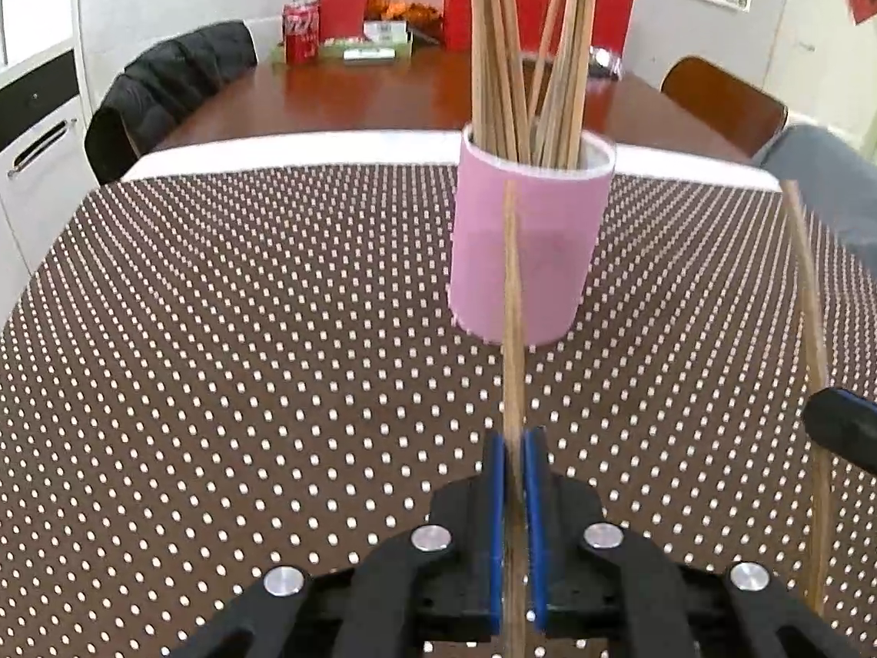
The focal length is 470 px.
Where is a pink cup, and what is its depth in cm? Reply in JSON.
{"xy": [561, 207], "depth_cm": 21.3}
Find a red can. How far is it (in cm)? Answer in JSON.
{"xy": [300, 17], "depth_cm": 66.7}
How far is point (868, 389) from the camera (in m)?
0.283
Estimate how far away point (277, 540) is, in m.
0.168
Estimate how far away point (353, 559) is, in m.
0.170
